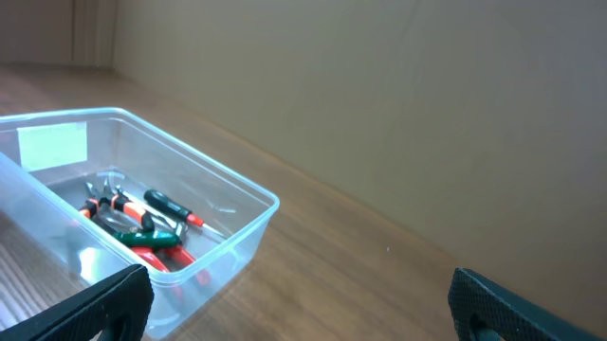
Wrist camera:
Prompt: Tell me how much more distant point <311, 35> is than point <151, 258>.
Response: 28.5 cm

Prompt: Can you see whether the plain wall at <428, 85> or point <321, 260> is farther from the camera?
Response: The plain wall at <428, 85>

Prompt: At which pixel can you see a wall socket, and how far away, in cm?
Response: Not visible

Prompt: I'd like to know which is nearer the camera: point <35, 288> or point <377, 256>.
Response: Point <35, 288>

